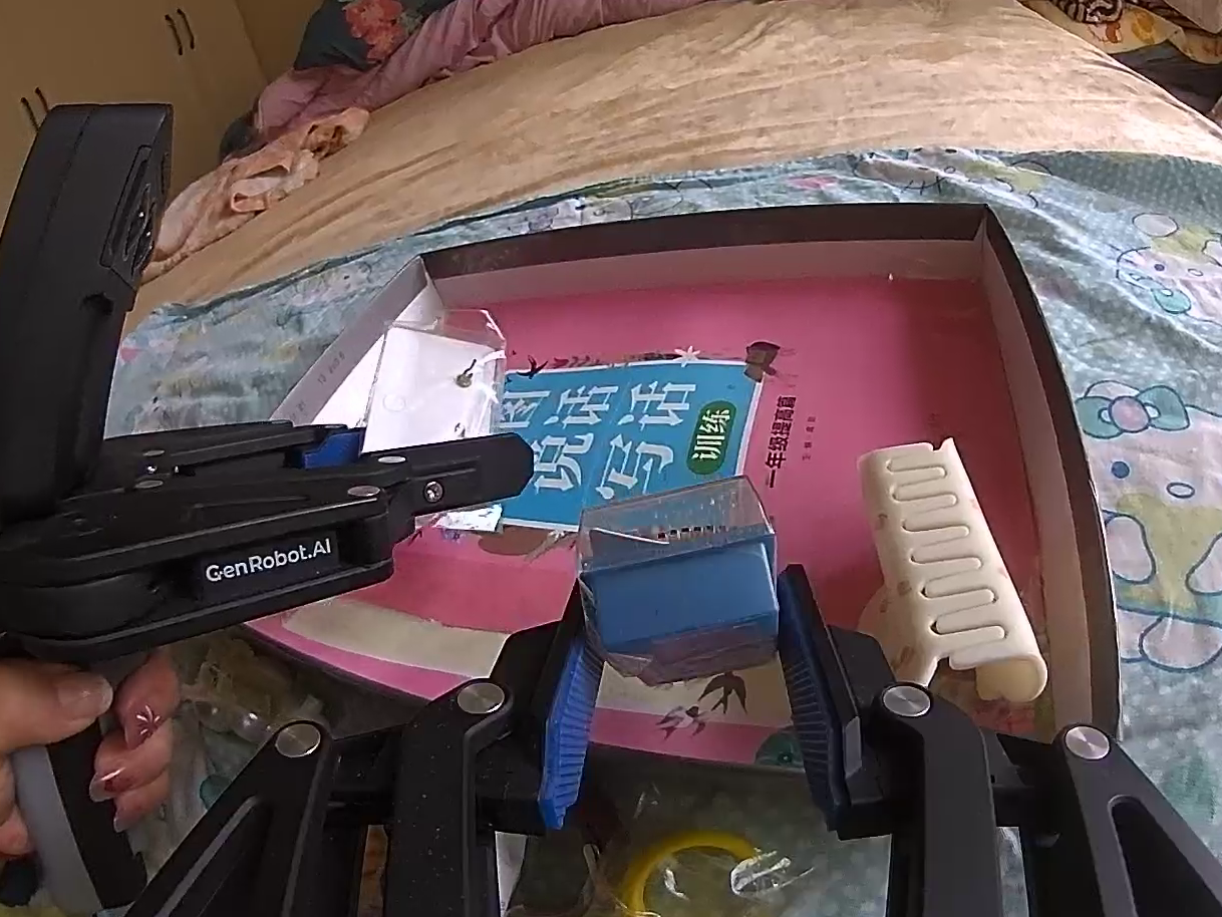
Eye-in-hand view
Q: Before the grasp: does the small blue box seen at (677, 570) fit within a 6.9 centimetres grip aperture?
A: Yes
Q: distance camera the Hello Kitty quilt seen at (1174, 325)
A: Roughly 21 centimetres
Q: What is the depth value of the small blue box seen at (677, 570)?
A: Roughly 10 centimetres
